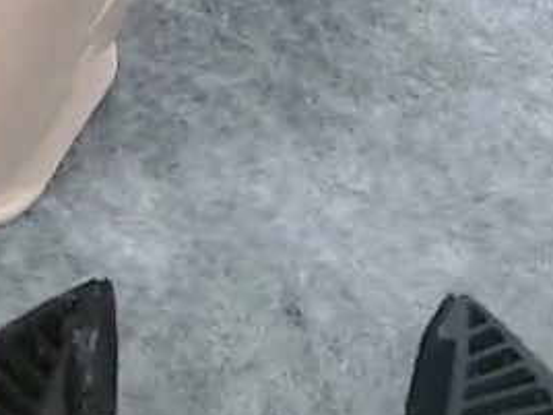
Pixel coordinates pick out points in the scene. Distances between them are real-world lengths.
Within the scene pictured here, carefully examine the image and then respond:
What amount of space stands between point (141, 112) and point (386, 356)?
0.079m

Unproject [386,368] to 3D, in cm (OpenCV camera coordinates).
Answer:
(2.4, 3.5, 21.7)

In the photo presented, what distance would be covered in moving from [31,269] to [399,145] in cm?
10.0

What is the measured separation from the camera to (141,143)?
21.9 cm

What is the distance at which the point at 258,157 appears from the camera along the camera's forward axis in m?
0.228

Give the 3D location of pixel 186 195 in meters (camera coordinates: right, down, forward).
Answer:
(-0.021, -0.003, 0.217)

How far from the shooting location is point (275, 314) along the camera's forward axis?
213 millimetres

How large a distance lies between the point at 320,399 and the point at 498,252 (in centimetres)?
6.3

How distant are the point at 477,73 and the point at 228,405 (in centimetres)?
12.1

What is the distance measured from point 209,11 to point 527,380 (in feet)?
0.498

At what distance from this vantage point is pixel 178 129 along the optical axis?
0.224 m

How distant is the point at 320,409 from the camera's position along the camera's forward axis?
207 mm

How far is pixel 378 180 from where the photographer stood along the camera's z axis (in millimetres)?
238

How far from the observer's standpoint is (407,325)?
223mm

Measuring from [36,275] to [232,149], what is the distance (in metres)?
0.058

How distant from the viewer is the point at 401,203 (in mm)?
237

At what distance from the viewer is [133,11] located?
23.3cm

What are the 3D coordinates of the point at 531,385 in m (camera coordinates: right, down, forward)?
(0.029, 0.020, 0.114)
